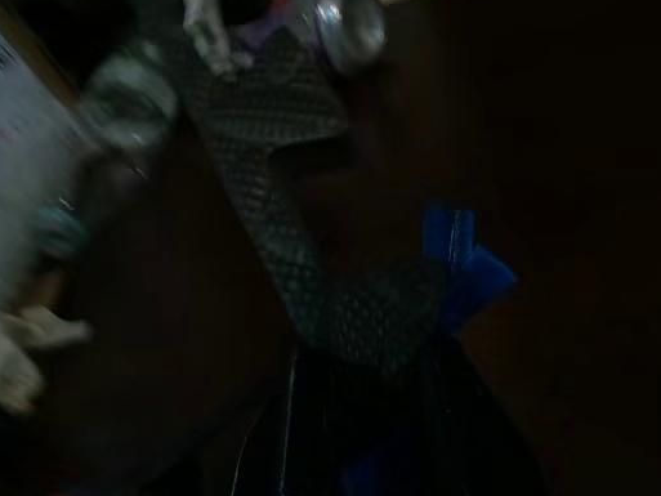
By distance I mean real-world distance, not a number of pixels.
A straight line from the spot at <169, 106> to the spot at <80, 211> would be 11.3 cm long.
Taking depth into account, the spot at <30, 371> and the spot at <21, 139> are 19.7 cm apart.
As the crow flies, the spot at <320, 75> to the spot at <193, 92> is 2.8 cm.
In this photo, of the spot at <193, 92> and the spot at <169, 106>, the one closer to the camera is the spot at <193, 92>.
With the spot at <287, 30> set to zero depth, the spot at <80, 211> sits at 29.2 cm.
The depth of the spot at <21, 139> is 39.5 cm.
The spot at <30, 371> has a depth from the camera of 28.7 cm.
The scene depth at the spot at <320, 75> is 10.4 cm.
